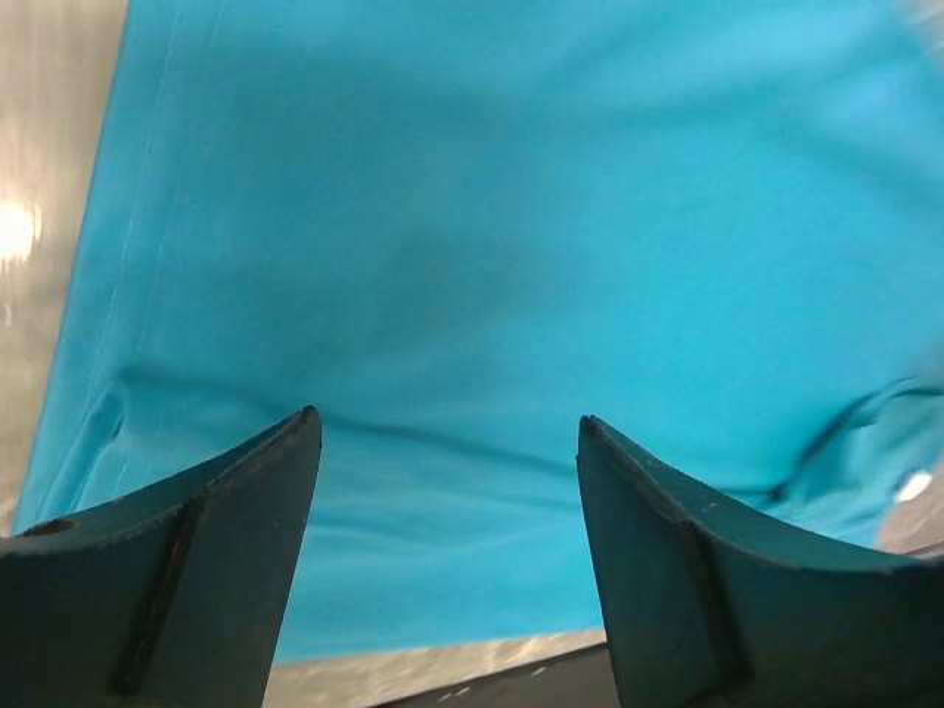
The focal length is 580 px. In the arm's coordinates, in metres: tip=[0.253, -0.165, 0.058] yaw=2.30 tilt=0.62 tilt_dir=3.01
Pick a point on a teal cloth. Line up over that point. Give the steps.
Teal cloth: pixel (463, 227)
Where the gripper would land: (377, 344)
Offset right in the picture ≈ 0.031 m
Offset up in the picture ≈ 0.035 m
Picture right, in the arm's axes = (cos(yaw), sin(yaw)) = (cos(2.30), sin(2.30)) = (-0.666, 0.746)
Picture up, in the arm's axes = (-sin(yaw), cos(yaw)) = (-0.746, -0.666)
Move = offset right * picture right + offset up * picture up = 0.031 * (-0.666, 0.746) + 0.035 * (-0.746, -0.666) = (-0.047, 0.000) m
New position = tip + move = (0.253, -0.165) + (-0.047, 0.000) = (0.206, -0.165) m
Length of the move = sqrt((-0.047)^2 + 0.000^2) = 0.047 m
Lined up before moving (within 0.02 m)? 0.047 >= 0.02, so no
